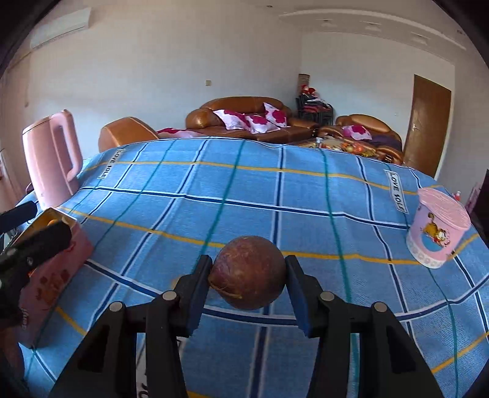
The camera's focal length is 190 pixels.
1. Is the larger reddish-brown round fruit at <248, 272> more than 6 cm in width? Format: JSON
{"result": false}
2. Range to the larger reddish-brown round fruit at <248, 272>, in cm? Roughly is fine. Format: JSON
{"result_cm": 9}
